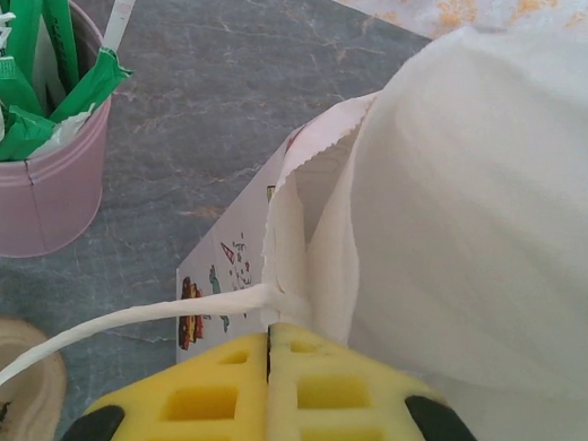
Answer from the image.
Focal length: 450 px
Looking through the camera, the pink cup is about 9.1 in away.
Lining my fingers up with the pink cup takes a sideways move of 5.3 in to the left.
